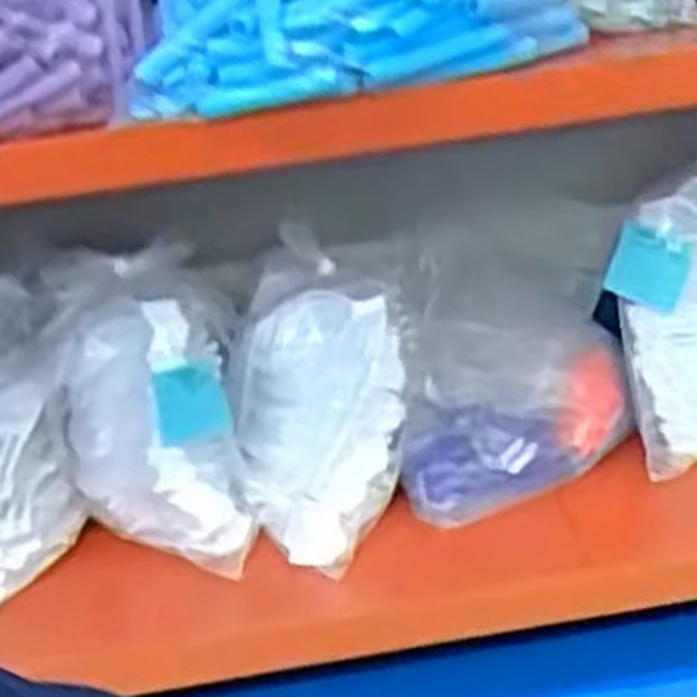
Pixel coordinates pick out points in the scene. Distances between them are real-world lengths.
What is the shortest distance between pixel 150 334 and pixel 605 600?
0.648 m

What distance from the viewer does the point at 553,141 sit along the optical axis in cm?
189.6

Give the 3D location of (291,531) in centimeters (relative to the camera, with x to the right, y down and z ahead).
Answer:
(-7.5, 23.8, 179.1)

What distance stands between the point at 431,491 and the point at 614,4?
643mm

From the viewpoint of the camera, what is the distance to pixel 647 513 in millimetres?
1749

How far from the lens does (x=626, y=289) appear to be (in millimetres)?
1828

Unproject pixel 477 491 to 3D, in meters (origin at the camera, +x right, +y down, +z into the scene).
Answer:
(0.168, 0.186, 1.789)

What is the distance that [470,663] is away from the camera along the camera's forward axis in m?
1.609

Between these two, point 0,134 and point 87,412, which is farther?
point 87,412

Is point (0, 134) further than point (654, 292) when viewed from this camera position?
No

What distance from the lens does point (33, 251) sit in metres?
1.868

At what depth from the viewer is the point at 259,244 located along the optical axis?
1838 millimetres

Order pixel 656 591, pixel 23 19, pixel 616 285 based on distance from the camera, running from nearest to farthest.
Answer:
1. pixel 23 19
2. pixel 656 591
3. pixel 616 285

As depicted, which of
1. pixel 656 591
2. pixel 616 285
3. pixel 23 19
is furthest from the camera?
pixel 616 285

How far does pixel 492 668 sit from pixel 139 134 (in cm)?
73.2

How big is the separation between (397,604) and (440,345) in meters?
0.346

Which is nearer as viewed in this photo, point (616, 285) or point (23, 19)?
point (23, 19)

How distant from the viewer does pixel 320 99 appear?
1383 mm

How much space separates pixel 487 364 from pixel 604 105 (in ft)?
1.770

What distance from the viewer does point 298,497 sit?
5.866 feet

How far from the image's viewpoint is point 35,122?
1.421 metres

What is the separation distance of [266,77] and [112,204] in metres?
0.499

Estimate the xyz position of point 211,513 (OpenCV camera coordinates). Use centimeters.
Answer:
(-17.4, 21.1, 176.6)
